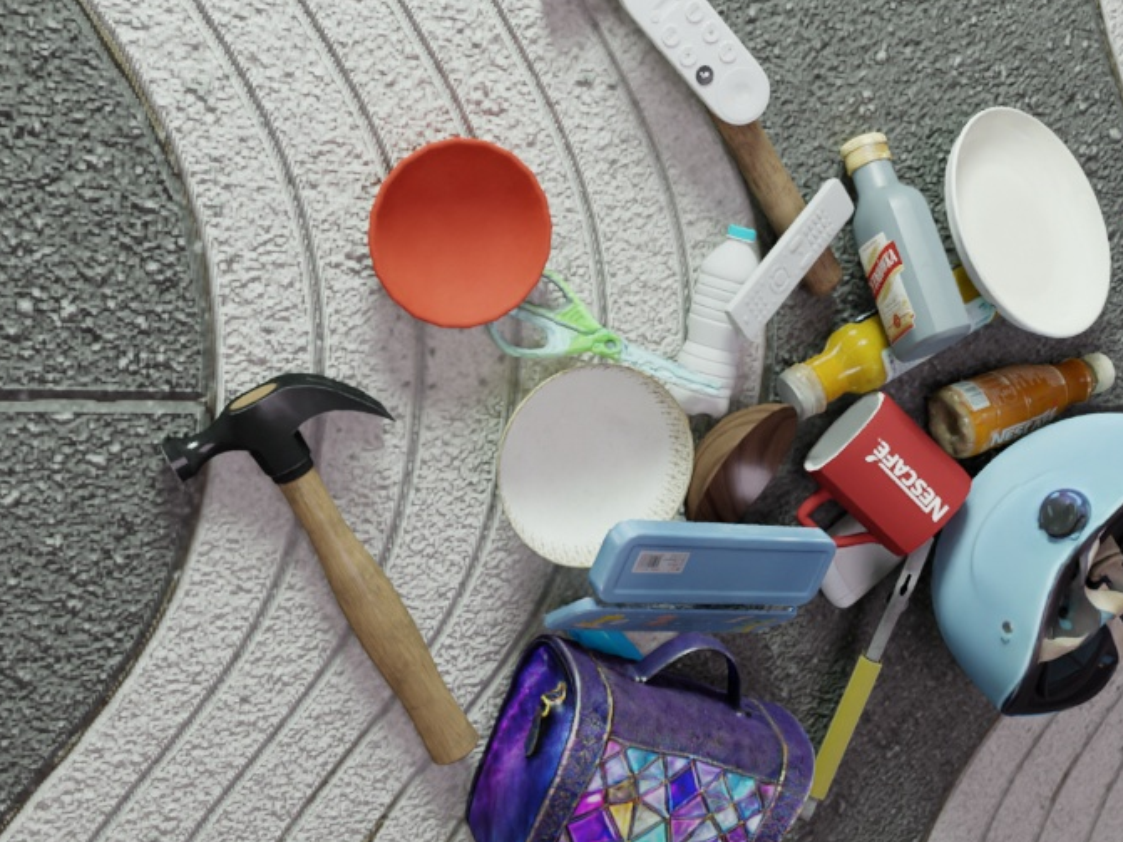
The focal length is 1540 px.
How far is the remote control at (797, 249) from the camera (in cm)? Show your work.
Edge pixels: (845, 189), (738, 329)
Physical size across the view ≈ 12.4 cm
Size in the image = √((845 − 738)² + (329 − 189)²) = 176 px
Distance = focal length × physical size ÷ size in the image = 1540 × 12.4 ÷ 176 = 108.5 cm
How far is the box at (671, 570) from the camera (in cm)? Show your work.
Edge pixels: (544, 624), (835, 545)
Physical size across the view ≈ 21.7 cm
Size in the image = √((835 − 544)² + (624 − 545)²) = 302 px
Distance = focal length × physical size ÷ size in the image = 1540 × 21.7 ÷ 302 = 110.7 cm
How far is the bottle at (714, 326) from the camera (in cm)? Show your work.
Edge pixels: (742, 225), (699, 414)
Physical size across the view ≈ 13.9 cm
Size in the image = √((742 − 699)² + (414 − 225)²) = 194 px
Distance = focal length × physical size ÷ size in the image = 1540 × 13.9 ÷ 194 = 110.3 cm
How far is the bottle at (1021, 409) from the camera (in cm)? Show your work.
Edge pixels: (930, 432), (1113, 363)
Physical size across the view ≈ 15.8 cm
Size in the image = √((1113 − 930)² + (432 − 363)²) = 196 px
Distance = focal length × physical size ÷ size in the image = 1540 × 15.8 ÷ 196 = 124.1 cm
